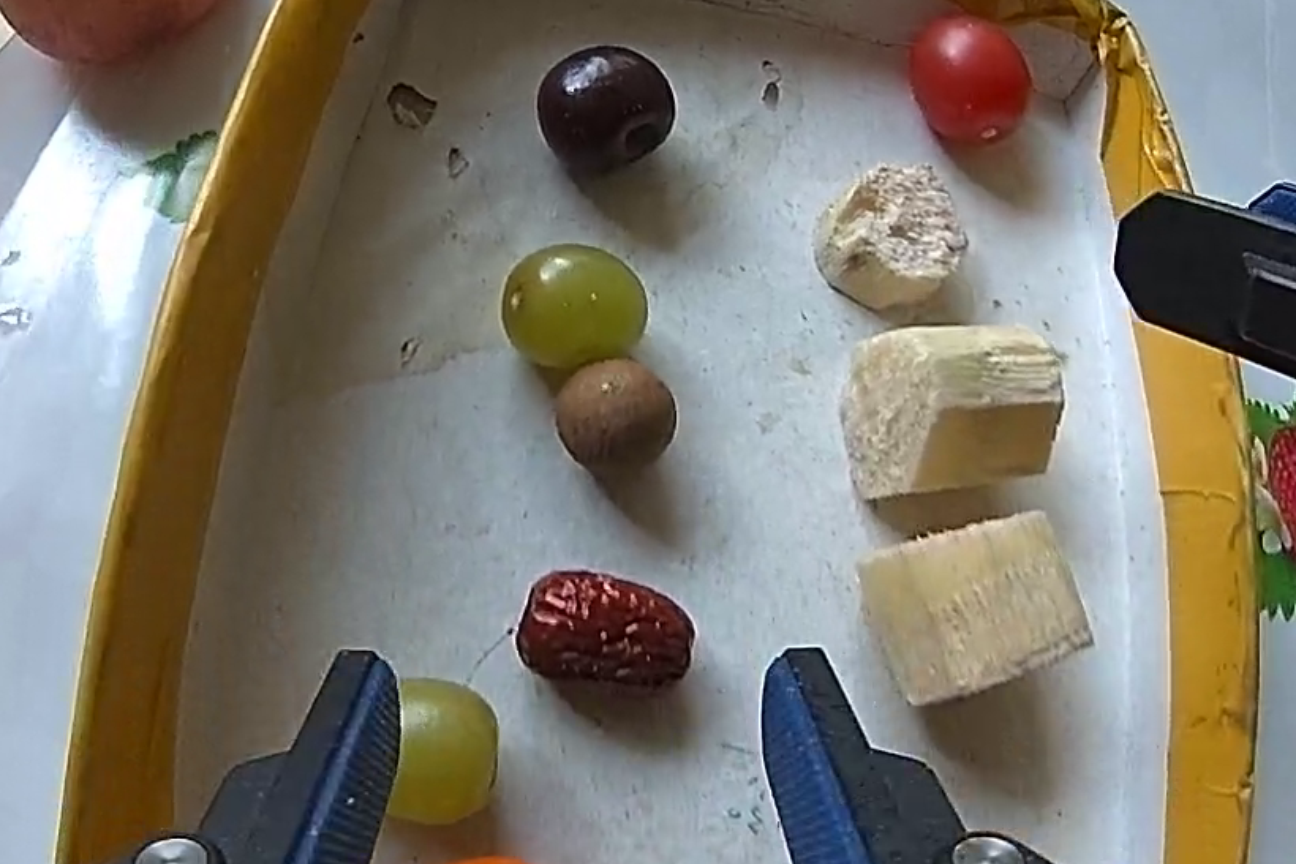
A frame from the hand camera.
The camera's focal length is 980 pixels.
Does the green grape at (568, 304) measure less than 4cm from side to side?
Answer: Yes.
